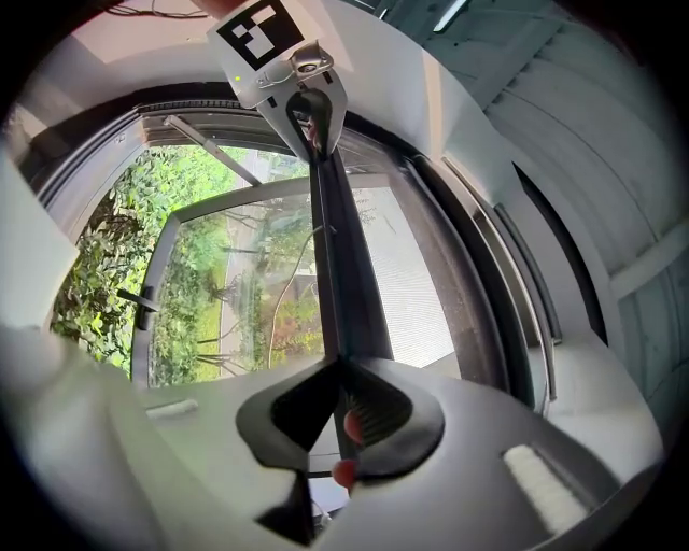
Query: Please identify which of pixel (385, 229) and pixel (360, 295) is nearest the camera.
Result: pixel (360, 295)
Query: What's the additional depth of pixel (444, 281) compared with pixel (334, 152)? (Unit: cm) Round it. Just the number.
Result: 13
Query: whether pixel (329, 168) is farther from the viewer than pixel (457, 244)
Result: no
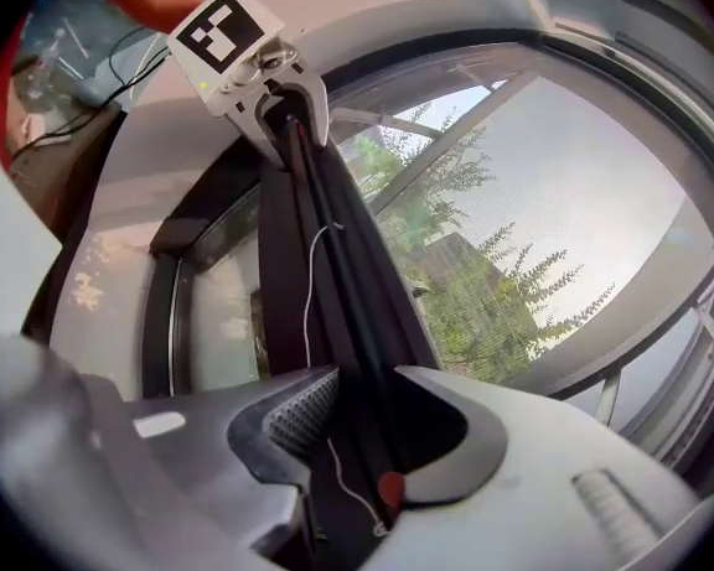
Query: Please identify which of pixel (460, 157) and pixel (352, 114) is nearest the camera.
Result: pixel (352, 114)
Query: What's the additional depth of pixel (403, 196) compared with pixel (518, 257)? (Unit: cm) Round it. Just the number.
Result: 22
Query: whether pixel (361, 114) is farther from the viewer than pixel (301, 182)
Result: yes
